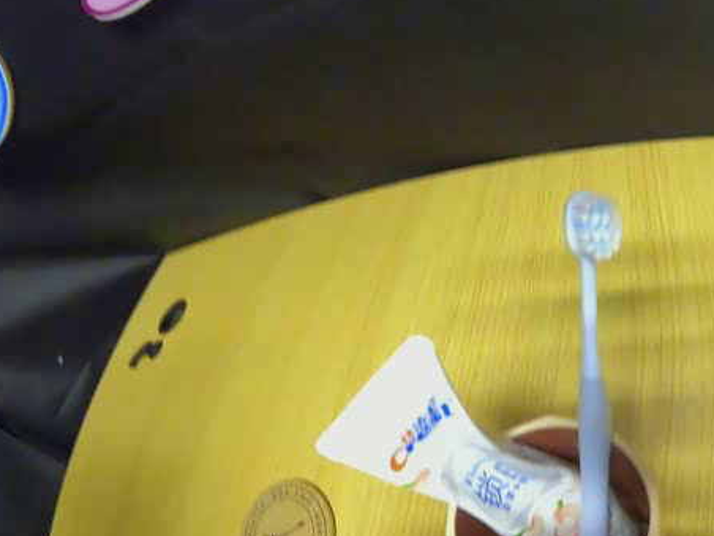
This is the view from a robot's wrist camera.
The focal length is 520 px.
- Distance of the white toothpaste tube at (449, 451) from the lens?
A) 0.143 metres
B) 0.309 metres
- A) 0.143 metres
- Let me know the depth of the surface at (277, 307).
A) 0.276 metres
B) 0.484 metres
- B) 0.484 metres
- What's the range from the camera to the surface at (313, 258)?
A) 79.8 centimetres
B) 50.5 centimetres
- B) 50.5 centimetres
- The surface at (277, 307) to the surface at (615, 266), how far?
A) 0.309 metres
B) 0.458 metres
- A) 0.309 metres
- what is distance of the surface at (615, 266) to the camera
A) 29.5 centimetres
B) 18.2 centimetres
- A) 29.5 centimetres
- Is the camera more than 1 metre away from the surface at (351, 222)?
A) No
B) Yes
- A) No
